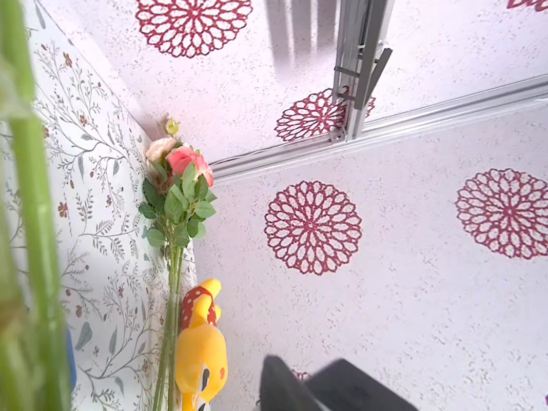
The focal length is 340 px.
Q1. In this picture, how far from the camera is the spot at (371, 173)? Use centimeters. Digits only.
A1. 88.4

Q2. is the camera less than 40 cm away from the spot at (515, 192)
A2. No

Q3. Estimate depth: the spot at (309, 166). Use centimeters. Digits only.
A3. 90.3

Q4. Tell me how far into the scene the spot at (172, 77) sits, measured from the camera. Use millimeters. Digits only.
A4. 564

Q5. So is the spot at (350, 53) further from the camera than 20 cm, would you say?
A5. Yes

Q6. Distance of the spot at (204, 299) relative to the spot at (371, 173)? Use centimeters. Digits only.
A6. 49.2

